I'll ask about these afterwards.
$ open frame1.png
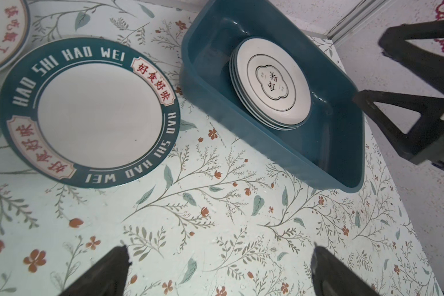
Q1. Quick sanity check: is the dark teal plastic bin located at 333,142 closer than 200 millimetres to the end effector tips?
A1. No.

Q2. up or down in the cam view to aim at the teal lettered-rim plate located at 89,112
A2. Up.

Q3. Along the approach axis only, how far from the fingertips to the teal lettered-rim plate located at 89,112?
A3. 169 millimetres.

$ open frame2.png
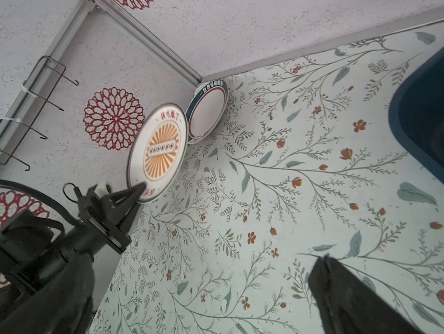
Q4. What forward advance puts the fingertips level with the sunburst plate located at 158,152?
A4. 328 millimetres.

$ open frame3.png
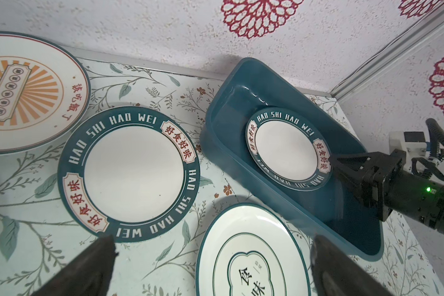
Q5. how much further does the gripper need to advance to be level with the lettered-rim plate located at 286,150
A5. 301 millimetres.

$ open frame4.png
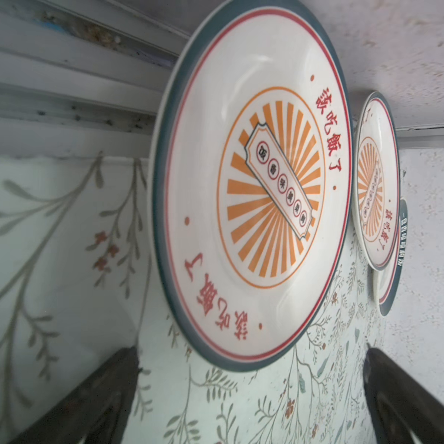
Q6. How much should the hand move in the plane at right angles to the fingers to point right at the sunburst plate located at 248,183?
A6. Right: 1 millimetre / up: 46 millimetres.

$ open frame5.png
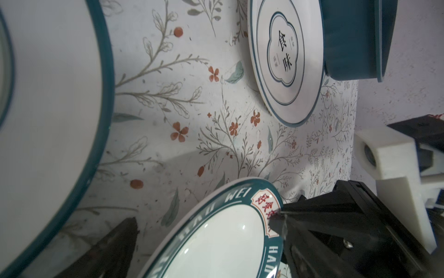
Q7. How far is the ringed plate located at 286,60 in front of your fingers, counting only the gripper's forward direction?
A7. 149 millimetres.

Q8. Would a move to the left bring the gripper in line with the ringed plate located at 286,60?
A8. No.

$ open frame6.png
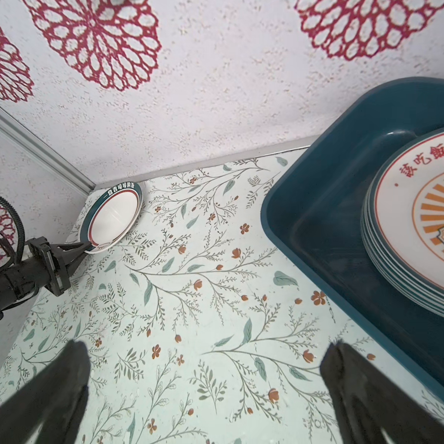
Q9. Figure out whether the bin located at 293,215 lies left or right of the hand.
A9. Right.

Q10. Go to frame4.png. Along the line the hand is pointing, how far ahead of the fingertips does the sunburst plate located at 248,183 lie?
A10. 61 millimetres.

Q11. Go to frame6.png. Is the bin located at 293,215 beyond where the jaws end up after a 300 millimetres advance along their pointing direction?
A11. No.

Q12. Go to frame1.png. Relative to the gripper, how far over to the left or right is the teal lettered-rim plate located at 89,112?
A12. Left: 154 millimetres.

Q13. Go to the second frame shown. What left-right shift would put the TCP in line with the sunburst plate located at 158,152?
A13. Left: 93 millimetres.

